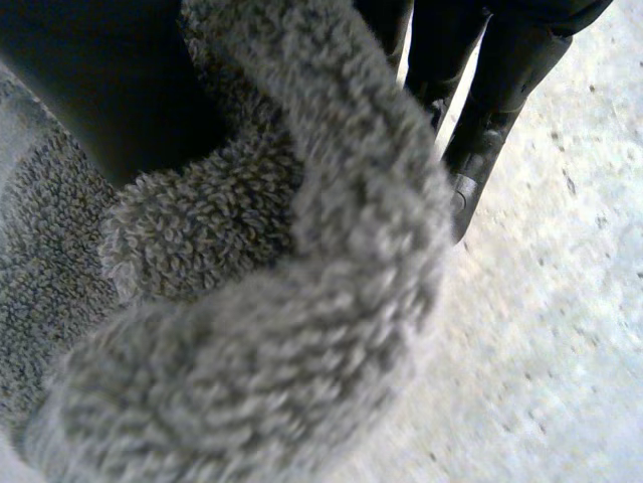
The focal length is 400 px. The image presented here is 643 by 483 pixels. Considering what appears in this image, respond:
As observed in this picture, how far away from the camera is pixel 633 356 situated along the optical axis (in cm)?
55.9

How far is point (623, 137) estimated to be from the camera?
25.22 inches

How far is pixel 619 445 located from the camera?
525mm

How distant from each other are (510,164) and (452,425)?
371 millimetres

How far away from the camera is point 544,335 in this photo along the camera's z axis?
0.535 metres

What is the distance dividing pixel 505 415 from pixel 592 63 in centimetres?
58.6

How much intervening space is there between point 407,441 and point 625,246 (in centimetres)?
44.7

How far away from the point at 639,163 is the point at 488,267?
0.346 meters

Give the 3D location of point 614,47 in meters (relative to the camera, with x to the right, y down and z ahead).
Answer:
(0.513, -0.329, 0.679)

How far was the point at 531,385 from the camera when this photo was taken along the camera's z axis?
51.6 centimetres

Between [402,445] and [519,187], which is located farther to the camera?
[519,187]

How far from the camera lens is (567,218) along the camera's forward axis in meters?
0.583

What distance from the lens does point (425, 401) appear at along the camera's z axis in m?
0.481

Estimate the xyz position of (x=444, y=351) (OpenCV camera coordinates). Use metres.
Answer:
(0.160, 0.144, 0.500)

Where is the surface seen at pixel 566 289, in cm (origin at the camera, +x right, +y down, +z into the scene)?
(35.2, 7.2, 55.8)

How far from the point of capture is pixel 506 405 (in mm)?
503

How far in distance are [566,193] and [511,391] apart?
305 millimetres

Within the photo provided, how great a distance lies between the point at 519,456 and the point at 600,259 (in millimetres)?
307

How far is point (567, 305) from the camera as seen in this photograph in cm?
55.3

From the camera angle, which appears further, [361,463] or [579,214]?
[579,214]
